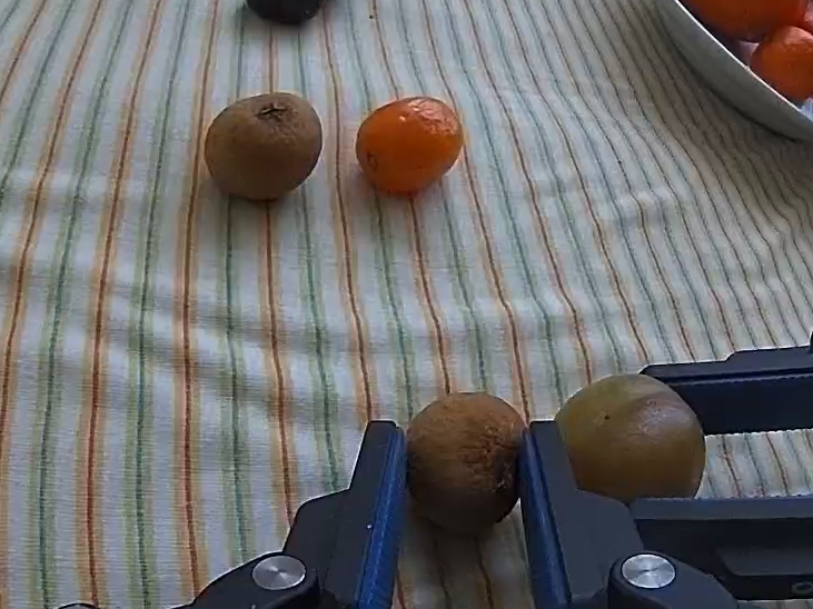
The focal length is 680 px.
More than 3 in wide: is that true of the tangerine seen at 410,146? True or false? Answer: false
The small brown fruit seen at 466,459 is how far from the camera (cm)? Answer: around 11.8 cm
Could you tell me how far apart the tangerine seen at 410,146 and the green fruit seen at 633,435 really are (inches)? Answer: around 3.4 in
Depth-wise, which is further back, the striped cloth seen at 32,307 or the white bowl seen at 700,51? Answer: the white bowl
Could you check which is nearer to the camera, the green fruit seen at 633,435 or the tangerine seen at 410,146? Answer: the green fruit
